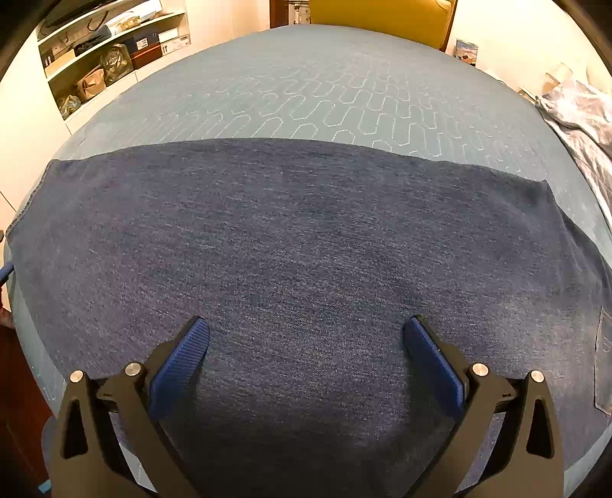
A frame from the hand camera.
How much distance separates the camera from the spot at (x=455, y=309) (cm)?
About 11.7 centimetres.
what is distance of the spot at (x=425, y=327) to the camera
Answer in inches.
Approximately 3.9 inches.
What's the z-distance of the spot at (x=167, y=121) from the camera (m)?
Somewhere near 0.239 metres.
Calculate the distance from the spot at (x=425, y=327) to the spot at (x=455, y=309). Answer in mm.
It comes to 35 millimetres.
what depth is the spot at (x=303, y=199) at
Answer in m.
Roughly 0.159 metres.
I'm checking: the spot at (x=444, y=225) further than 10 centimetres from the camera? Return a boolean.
true
